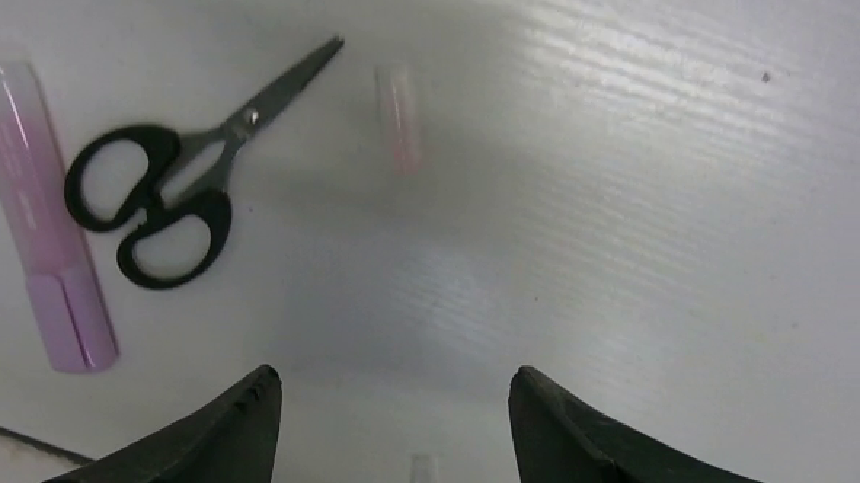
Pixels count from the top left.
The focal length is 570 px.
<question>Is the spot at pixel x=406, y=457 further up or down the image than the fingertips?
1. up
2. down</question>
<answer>2</answer>
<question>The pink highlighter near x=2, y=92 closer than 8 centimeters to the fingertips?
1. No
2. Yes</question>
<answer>1</answer>
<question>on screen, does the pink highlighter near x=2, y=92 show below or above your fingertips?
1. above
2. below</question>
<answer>1</answer>
